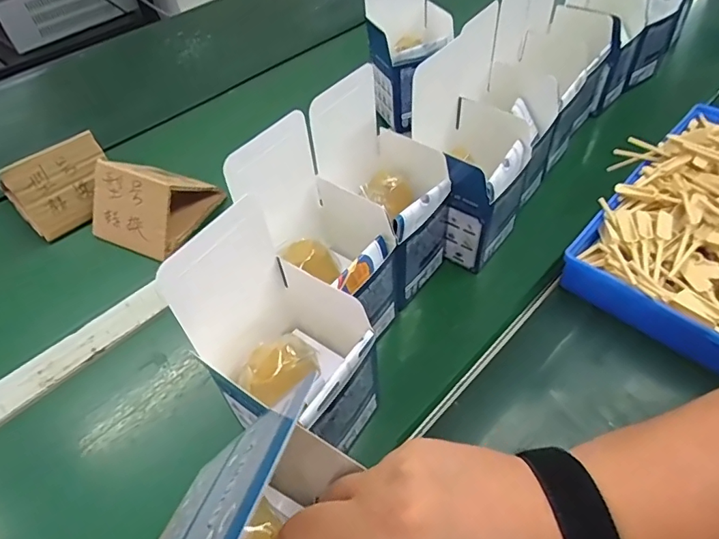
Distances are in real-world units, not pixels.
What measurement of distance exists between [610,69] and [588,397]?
42.8 cm

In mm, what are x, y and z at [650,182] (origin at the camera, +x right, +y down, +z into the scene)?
(289, -86, 475)

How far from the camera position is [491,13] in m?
0.445

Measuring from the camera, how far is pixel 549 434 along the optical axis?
0.359m

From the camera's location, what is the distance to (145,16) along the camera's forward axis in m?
1.853

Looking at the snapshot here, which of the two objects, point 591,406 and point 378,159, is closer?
point 591,406

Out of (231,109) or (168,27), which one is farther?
(168,27)

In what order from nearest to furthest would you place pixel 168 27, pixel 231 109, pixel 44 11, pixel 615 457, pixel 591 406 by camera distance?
pixel 615 457
pixel 591 406
pixel 231 109
pixel 168 27
pixel 44 11

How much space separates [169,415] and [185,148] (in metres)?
0.440

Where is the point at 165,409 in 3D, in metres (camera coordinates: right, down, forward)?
(-0.161, 0.116, 0.398)

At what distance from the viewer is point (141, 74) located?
0.772 m

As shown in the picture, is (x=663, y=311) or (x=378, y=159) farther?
(x=378, y=159)

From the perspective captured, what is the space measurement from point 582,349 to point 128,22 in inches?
81.06

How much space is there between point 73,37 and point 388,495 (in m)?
2.124

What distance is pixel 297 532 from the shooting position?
199 mm

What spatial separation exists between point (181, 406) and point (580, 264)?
35.7 centimetres

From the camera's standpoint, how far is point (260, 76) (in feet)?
2.324

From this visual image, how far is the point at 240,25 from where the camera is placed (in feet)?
2.737

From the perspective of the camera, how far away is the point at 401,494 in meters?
0.185

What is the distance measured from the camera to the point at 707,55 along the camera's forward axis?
80.7cm

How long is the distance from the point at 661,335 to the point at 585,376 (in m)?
0.074

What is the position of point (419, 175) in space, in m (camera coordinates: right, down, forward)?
(0.053, -0.083, 0.423)

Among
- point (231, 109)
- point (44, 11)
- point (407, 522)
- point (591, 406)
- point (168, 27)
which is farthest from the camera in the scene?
point (44, 11)
